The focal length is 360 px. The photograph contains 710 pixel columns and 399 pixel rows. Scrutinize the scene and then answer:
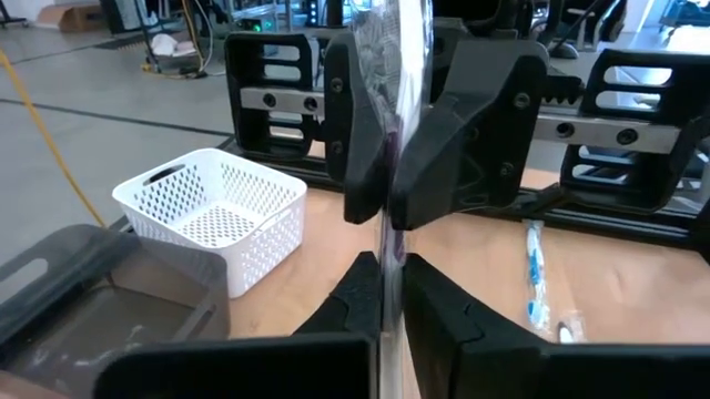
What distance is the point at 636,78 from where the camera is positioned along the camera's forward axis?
0.131m

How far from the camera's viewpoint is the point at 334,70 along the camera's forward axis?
134mm

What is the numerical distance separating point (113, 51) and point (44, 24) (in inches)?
56.84

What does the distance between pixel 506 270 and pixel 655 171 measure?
12.97 inches

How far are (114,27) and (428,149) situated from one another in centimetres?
639.5

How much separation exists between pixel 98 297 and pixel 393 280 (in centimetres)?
42.1

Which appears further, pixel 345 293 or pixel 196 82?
pixel 196 82

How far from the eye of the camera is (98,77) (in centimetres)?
368.7

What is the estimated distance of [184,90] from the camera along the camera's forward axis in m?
3.460

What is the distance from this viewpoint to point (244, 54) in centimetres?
16.6

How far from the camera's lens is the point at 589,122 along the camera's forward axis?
0.129 meters

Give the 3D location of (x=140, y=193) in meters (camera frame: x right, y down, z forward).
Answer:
(-0.268, -0.012, 0.439)

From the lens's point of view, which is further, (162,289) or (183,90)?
(183,90)

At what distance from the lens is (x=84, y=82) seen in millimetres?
3543

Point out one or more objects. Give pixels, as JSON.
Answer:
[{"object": "clear wrapper", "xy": [391, 166]}]

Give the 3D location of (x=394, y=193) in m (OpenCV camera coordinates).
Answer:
(0.008, -0.002, 0.081)

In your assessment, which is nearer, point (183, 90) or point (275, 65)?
point (275, 65)

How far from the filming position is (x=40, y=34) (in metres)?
4.834
